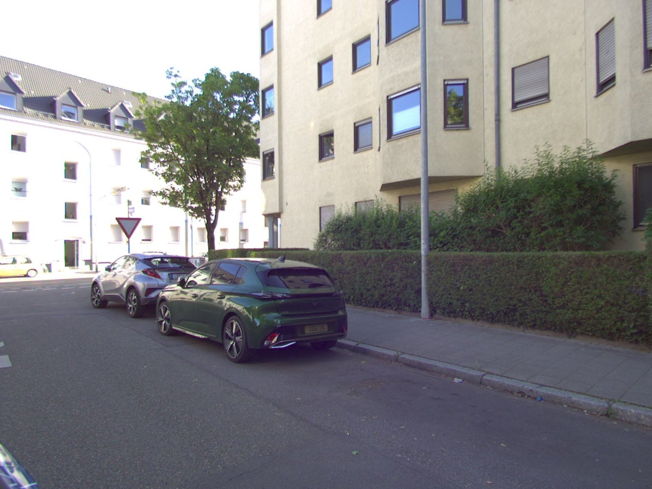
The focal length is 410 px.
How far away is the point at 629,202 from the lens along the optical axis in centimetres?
836

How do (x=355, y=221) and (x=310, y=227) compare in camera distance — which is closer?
(x=355, y=221)

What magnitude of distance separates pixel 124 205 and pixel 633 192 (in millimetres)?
34637

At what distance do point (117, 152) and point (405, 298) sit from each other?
108 ft

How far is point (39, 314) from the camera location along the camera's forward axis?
10.5 m

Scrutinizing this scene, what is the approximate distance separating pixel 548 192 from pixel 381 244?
13.7 ft

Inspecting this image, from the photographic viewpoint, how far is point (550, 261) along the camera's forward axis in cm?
655

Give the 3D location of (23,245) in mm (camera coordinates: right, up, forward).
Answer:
(-21356, -92, 29036)

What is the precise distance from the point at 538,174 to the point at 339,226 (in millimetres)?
5474

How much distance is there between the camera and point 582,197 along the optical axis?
7.25m

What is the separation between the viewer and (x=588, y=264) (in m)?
6.26

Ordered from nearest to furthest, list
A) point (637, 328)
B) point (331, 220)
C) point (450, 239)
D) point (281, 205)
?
point (637, 328) → point (450, 239) → point (331, 220) → point (281, 205)

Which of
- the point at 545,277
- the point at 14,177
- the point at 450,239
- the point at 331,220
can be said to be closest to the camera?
the point at 545,277

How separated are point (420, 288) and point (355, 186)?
657cm

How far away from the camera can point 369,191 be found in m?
13.9

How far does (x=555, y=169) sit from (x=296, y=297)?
17.9 feet

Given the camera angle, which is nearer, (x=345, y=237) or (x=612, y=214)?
(x=612, y=214)

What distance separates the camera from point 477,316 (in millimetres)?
7611

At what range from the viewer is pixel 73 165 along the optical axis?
105ft

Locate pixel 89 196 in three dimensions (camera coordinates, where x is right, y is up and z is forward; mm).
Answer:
(-18603, 3639, 32303)

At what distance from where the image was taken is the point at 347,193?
14.6 meters

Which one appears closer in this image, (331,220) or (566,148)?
(566,148)

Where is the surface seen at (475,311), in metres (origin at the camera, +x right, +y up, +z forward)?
(2.75, -1.20, 7.63)
